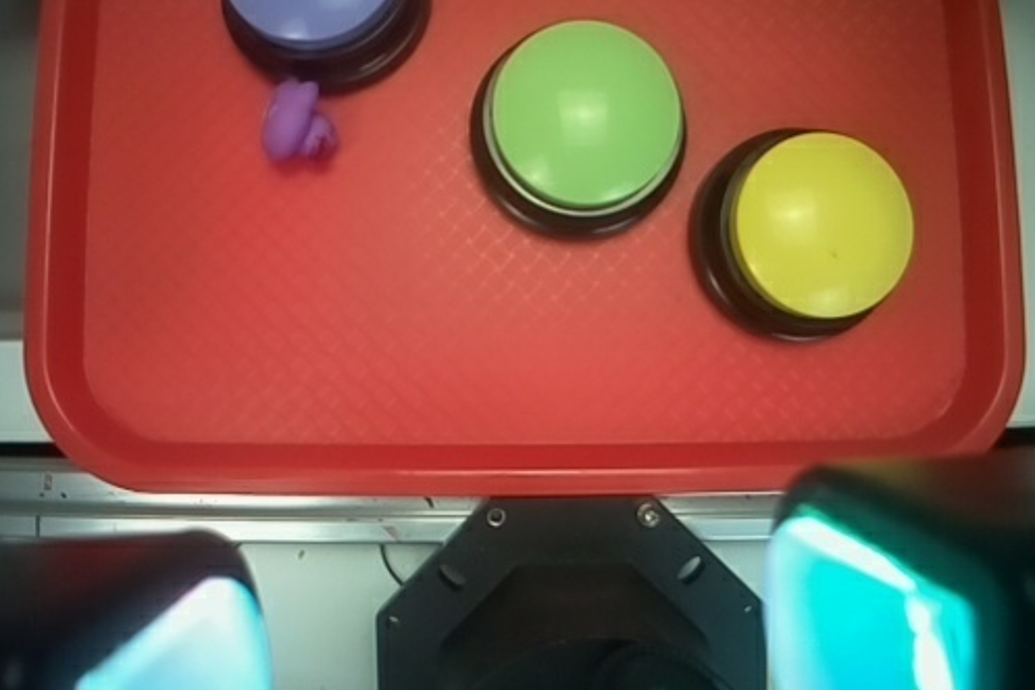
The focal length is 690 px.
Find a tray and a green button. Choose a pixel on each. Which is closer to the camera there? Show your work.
Tray: at (409, 357), depth ≈ 28.1 cm
Green button: at (584, 115), depth ≈ 25.4 cm
Depths: 25.4 < 28.1
Answer: green button
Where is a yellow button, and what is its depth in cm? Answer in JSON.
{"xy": [825, 222], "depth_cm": 25.3}
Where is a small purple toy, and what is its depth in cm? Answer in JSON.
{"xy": [298, 124], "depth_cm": 26.0}
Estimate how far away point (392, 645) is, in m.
0.26
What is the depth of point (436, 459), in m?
0.27
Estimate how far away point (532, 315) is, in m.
0.28
